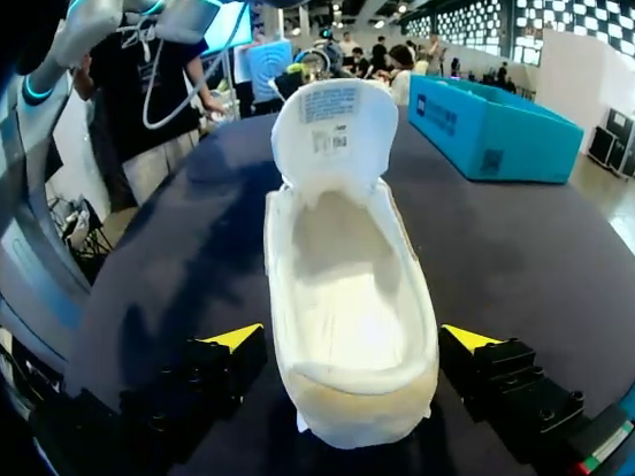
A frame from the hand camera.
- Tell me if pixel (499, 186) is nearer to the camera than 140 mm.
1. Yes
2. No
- 2.
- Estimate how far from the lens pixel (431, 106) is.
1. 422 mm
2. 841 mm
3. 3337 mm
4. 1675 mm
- 1.
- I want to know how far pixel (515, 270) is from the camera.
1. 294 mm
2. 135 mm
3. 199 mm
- 3.
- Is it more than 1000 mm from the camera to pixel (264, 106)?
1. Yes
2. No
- 1.
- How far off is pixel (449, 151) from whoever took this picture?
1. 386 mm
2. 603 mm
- 1.
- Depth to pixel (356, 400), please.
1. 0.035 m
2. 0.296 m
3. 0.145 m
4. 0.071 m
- 4.
